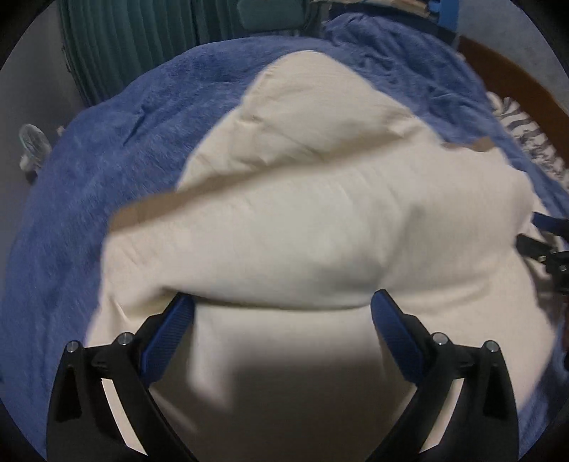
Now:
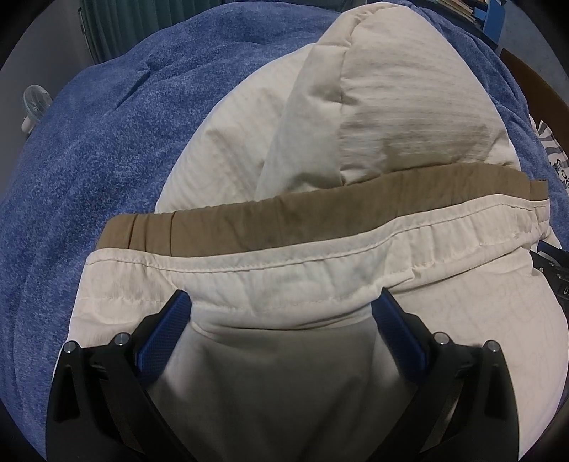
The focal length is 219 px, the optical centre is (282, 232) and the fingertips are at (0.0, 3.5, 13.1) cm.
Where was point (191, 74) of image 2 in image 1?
[181, 118]
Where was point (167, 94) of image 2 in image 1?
[166, 137]
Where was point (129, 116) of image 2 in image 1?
[141, 154]
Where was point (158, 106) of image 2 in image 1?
[161, 146]
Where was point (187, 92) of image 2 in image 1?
[181, 135]
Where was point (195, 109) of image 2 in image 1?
[188, 147]
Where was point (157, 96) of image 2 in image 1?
[158, 138]
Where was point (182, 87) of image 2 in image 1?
[176, 131]
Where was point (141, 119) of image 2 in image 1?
[150, 157]
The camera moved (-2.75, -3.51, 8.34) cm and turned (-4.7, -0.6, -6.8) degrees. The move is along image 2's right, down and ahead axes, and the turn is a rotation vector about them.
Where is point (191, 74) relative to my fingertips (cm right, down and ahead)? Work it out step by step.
In image 1: (181, 118)
Lens distortion: too large to triangulate
Depth by eye ≈ 20.1 cm
Right of the camera ≈ -11.3 cm
Down from the camera ≈ -19.6 cm
From the fingertips = (right, down, depth) - fingertips = (-11.3, -19.6, 20.1) - (0.0, 3.5, 13.1) = (-11.3, -23.1, 7.0) cm
Between the fingers? no
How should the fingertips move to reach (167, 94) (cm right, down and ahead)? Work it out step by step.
In image 1: (166, 137)
Lens distortion: too large to triangulate
Depth by eye ≈ 18.0 cm
Right of the camera ≈ -12.7 cm
Down from the camera ≈ -15.2 cm
From the fingertips = (right, down, depth) - fingertips = (-12.7, -15.2, 18.0) - (0.0, 3.5, 13.1) = (-12.7, -18.7, 4.9) cm
Between the fingers? no
